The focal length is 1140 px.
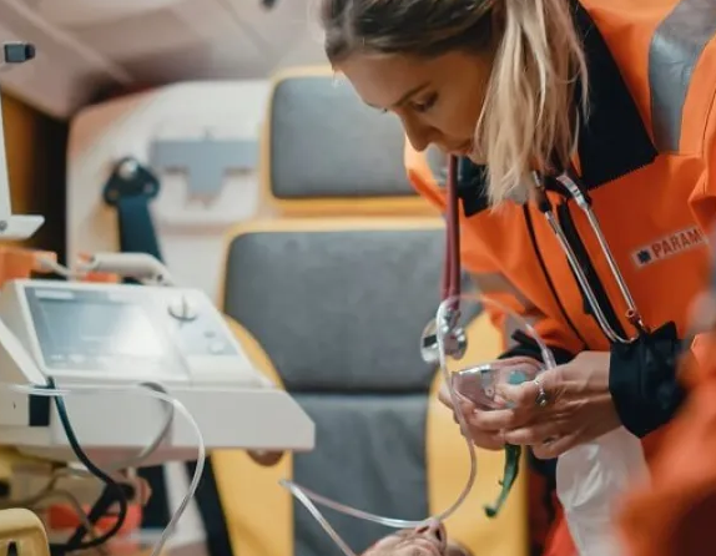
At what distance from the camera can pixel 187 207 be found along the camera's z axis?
2445 mm

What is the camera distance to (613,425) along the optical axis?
144 cm

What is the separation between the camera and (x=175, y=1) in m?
2.29

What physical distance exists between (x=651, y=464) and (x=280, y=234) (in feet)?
3.34

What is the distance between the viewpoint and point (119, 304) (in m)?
1.82

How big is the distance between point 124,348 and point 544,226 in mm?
660

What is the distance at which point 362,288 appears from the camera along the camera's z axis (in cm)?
225

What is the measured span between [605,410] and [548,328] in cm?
27

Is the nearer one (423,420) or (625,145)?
(625,145)

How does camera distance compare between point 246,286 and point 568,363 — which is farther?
point 246,286

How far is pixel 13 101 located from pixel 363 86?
119 centimetres

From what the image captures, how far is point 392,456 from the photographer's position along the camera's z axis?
86.7 inches

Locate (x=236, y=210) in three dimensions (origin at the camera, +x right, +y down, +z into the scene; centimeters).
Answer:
(-26, -14, 246)

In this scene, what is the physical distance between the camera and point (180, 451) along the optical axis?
1693mm

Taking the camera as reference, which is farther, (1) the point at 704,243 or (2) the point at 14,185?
(2) the point at 14,185

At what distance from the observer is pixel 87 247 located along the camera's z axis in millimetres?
2404

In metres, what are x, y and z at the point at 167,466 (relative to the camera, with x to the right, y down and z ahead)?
(-0.38, 0.37, 2.27)

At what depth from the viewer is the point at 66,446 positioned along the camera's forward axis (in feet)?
5.13

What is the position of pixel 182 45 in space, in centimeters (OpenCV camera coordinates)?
(-38, -51, 252)

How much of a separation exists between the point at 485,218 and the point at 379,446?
736 millimetres

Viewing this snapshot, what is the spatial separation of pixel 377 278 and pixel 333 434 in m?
0.32
